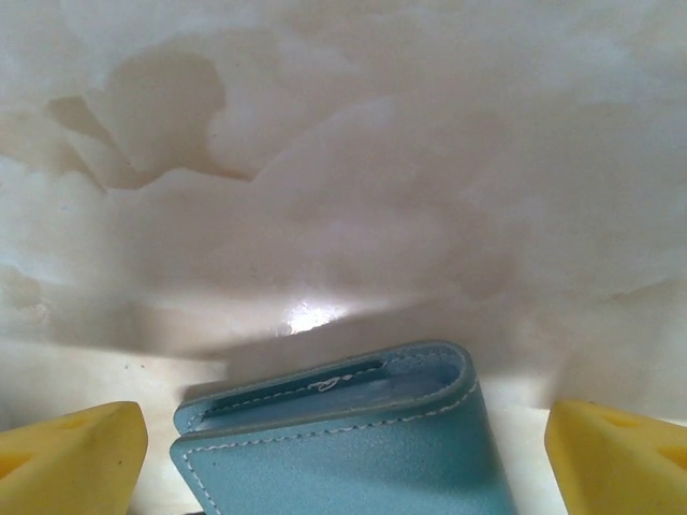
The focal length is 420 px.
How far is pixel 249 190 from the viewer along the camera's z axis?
9.0 cm

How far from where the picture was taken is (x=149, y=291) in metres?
0.10

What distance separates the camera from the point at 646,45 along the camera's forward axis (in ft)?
0.24

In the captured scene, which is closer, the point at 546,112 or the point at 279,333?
the point at 546,112

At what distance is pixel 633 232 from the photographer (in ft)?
0.27

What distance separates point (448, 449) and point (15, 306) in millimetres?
113

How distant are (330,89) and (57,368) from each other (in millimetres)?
104

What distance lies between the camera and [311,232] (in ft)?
0.30

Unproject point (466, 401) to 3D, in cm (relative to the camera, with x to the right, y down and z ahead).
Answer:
(2.3, 2.6, 7.9)

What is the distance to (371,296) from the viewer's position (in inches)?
3.76

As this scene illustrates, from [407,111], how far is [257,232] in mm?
41

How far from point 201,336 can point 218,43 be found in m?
0.07

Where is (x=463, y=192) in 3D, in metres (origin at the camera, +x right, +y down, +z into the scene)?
(0.024, -0.014, 0.085)

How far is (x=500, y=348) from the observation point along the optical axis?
0.10 metres

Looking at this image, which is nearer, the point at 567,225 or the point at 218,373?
the point at 567,225

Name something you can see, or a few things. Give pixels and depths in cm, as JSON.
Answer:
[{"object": "card holder", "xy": [344, 440], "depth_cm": 8.5}]

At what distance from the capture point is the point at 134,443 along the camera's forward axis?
9.0 cm
